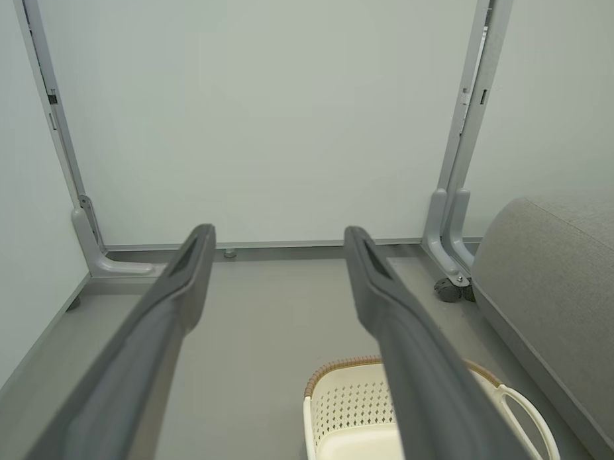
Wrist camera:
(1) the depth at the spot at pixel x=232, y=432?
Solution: about 55.2 centimeters
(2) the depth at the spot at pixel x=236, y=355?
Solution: about 68.8 centimeters
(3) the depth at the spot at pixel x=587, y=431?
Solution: about 50.9 centimeters
